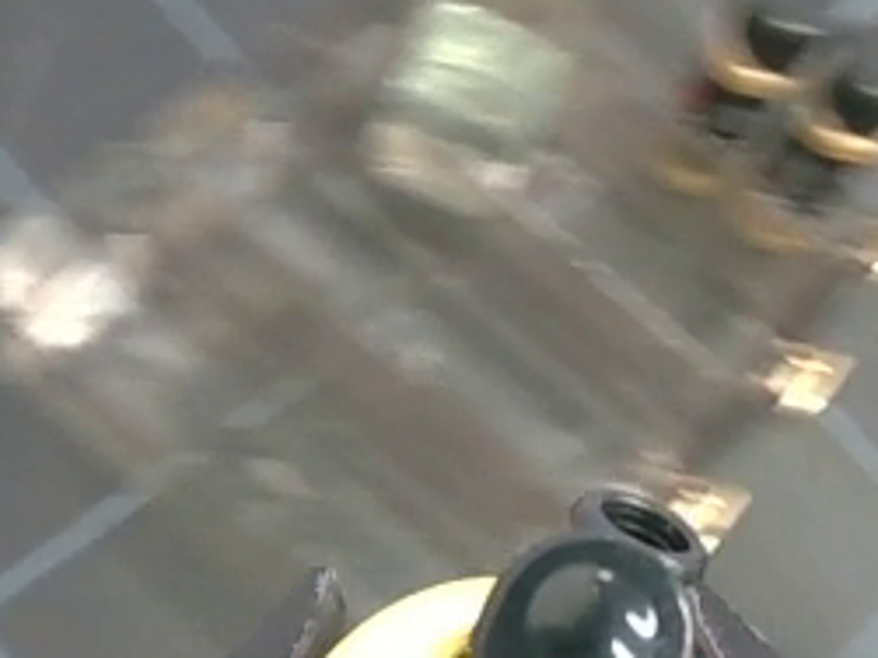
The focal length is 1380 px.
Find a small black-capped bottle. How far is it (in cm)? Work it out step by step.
Pixel: (764, 40)
Edges: (702, 49), (781, 100)
Size in the image = sqrt((781 - 702)^2 + (100 - 49)^2) = 94 px
Real size ≈ 3.7 cm
Depth = focal length * real size / size in the image = 1380 * 3.7 / 94 = 54.3 cm
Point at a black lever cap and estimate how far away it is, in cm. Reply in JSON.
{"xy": [585, 635], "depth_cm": 8.4}
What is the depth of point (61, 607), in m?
0.46
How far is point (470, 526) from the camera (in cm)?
51.0
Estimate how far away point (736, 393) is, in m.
0.56
